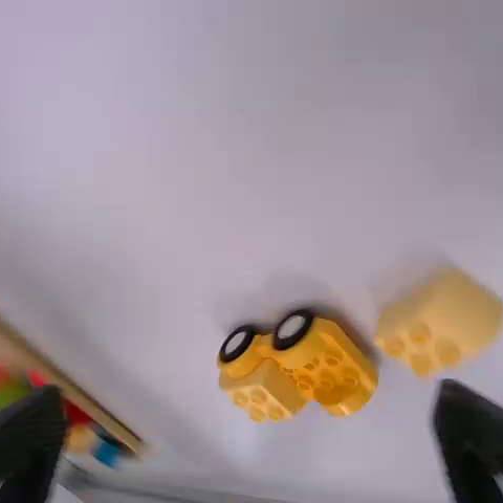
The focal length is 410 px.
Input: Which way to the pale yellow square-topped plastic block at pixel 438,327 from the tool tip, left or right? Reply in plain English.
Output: For alignment with the pale yellow square-topped plastic block at pixel 438,327, the direction of travel is right.
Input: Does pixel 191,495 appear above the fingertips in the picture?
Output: No.
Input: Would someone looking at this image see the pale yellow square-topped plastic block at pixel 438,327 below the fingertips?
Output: No.
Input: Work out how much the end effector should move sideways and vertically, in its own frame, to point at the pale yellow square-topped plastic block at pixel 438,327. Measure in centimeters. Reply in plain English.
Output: In the gripper's frame, pointing the fingers straight at the pale yellow square-topped plastic block at pixel 438,327 calls for a shift of 8.4 cm to the right and 3.4 cm down.
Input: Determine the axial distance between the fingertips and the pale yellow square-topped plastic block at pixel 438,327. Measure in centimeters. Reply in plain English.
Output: The remaining forward travel before the fingers are even with the pale yellow square-topped plastic block at pixel 438,327 is 7.9 cm.
